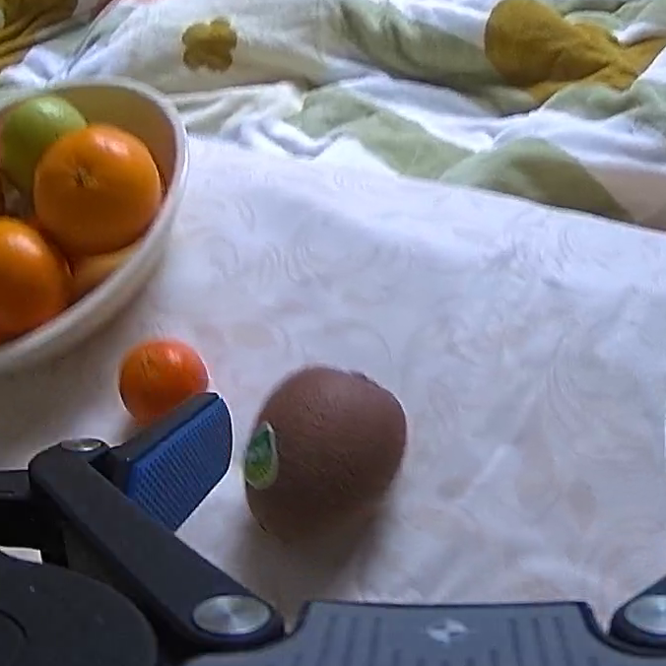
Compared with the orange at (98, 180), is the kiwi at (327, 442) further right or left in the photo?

right

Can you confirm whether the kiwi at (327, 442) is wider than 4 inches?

nope

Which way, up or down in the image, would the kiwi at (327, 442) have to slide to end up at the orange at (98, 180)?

up

